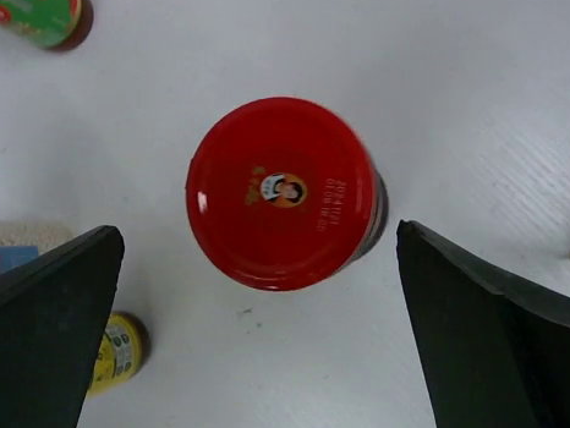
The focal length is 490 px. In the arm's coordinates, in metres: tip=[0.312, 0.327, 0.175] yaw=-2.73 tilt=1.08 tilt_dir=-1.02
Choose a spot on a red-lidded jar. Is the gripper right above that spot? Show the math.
Red-lidded jar: at (288, 192)
Where the gripper would land: (266, 235)
Gap right in the image ≈ 0.007 m
Gap up in the image ≈ 0.014 m
Image right, in the arm's axes = (cos(yaw), sin(yaw)) = (cos(-2.73), sin(-2.73)) = (-0.916, -0.400)
Image up, in the arm's axes = (-sin(yaw), cos(yaw)) = (0.400, -0.916)
Move = gap right * image right + gap up * image up = 0.007 * (-0.916, -0.400) + 0.014 * (0.400, -0.916) = (-0.001, -0.016) m
Goal = tip + move = (0.312, 0.327) + (-0.001, -0.016) = (0.311, 0.311) m
Length of the move = sqrt((-0.001)^2 + (-0.016)^2) = 0.016 m
Lined up (within 0.02 m)? 0.016 < 0.02, so yes
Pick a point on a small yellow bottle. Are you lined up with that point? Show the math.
Small yellow bottle: at (124, 350)
Where the gripper would land: (266, 235)
Gap right in the image ≈ -0.120 m
Gap up in the image ≈ -0.058 m
Image right, in the arm's axes = (cos(yaw), sin(yaw)) = (cos(-2.73), sin(-2.73)) = (-0.916, -0.400)
Image up, in the arm's axes = (-sin(yaw), cos(yaw)) = (0.400, -0.916)
Move = gap right * image right + gap up * image up = -0.120 * (-0.916, -0.400) + (-0.058) * (0.400, -0.916) = (0.087, 0.101) m
Goal = tip + move = (0.312, 0.327) + (0.087, 0.101) = (0.399, 0.428) m
Length of the move = sqrt(0.087^2 + 0.101^2) = 0.133 m
Lined up (within 0.02 m)? 0.133 >= 0.02, so no
